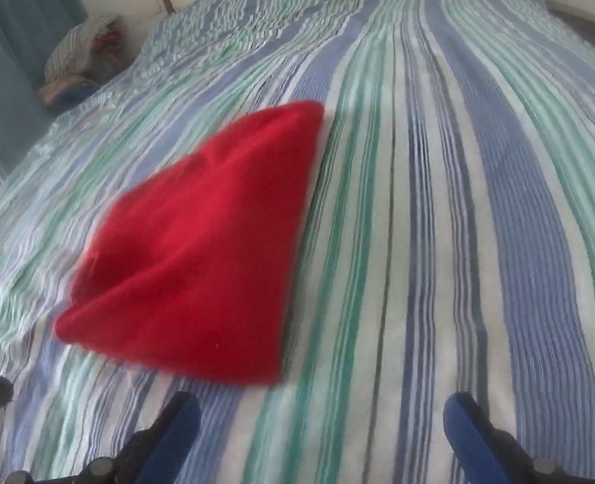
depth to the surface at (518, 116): 26.1 cm.
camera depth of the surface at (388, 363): 15.7 cm.
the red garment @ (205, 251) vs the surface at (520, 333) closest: The surface at (520, 333).
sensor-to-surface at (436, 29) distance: 52.6 cm.
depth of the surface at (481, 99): 29.1 cm.
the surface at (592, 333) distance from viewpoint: 13.1 cm.
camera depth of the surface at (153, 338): 17.6 cm.
